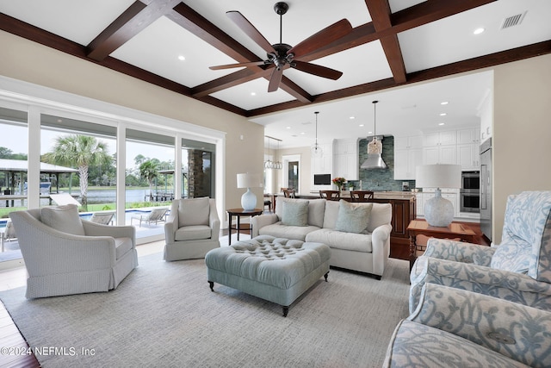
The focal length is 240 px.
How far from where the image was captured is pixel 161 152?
4.65m

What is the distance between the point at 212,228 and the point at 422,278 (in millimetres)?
2734

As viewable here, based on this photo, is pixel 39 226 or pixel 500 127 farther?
pixel 500 127

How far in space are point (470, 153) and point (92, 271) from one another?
854 centimetres

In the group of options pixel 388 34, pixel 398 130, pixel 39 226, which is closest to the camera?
pixel 39 226

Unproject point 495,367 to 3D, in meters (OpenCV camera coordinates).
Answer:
(0.74, 0.61, 0.80)

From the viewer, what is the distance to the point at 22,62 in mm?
2809

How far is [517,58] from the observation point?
3215 millimetres

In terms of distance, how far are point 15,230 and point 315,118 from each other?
5.56 metres

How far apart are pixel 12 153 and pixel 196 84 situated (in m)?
2.79

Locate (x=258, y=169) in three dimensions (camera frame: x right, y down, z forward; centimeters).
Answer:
(-45, -40, 646)

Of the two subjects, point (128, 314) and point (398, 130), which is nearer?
point (128, 314)

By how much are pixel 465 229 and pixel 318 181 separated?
695cm

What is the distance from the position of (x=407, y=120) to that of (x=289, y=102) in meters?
3.19

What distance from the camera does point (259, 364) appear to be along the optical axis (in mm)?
1475

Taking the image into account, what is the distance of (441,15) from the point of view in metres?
2.31

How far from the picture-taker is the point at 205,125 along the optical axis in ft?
16.6

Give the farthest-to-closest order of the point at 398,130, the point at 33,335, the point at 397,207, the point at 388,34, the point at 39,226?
the point at 398,130 > the point at 397,207 > the point at 388,34 > the point at 39,226 > the point at 33,335

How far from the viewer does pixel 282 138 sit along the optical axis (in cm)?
884

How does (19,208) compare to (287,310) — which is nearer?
(287,310)

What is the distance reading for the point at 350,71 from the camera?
3898 millimetres

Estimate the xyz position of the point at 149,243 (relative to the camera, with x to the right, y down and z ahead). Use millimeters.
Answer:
(-2286, 1077, 4328)

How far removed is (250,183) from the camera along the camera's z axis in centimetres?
423
